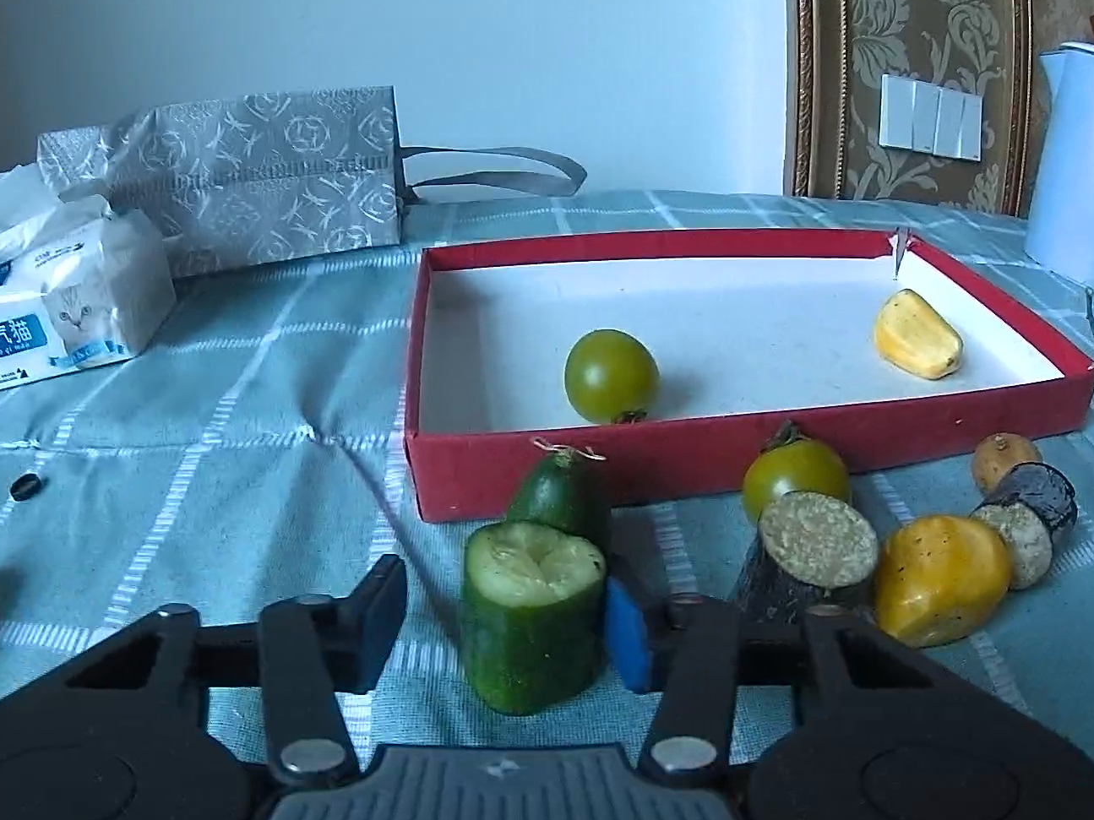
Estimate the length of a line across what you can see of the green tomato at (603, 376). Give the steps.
Real span ~ 3.5 cm
Opposite edges: (563, 376), (659, 376)
Span in pixels = 659 - 563 = 96 px
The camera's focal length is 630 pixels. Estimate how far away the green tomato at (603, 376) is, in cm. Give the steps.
Depth = focal length * real span / span in pixels = 630 * 3.5 / 96 = 23.0 cm
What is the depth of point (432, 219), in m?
0.51
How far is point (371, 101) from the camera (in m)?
0.39
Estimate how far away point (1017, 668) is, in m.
0.13
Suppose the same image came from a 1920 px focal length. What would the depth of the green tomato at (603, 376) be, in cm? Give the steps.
Depth = focal length * real span / span in pixels = 1920 * 3.5 / 96 = 70.0 cm
